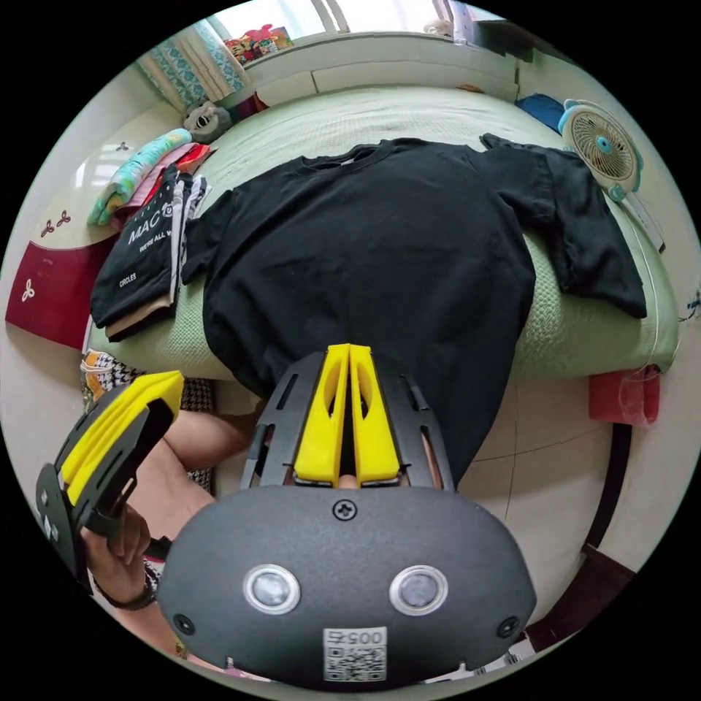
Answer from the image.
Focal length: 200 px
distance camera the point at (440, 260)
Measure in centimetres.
Roughly 22.7 cm from the viewpoint.
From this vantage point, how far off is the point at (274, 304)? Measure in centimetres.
Maybe 27.2 cm.
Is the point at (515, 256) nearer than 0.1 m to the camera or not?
No
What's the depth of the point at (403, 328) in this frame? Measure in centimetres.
I'd estimate 22.2 cm.
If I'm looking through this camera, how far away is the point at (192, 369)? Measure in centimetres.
It's about 37.3 cm away.
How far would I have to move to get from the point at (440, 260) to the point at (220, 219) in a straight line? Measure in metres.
~0.474 m
